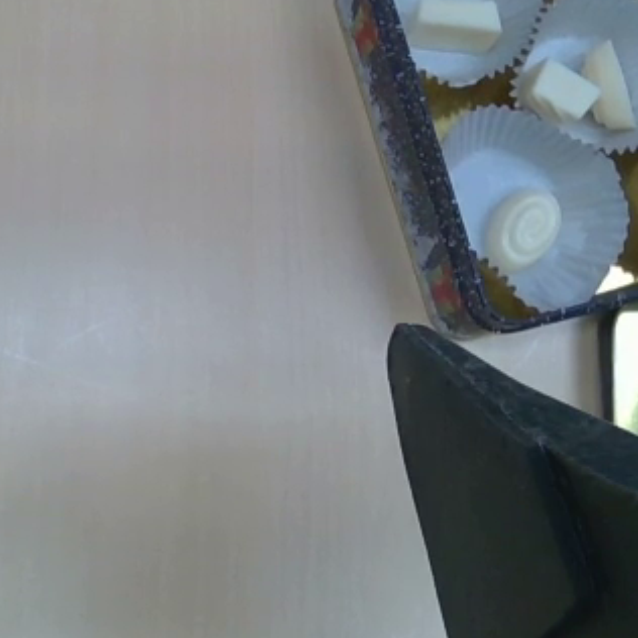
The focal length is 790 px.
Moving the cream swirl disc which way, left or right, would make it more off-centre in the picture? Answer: Right
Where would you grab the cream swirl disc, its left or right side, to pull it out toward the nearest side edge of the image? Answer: Right
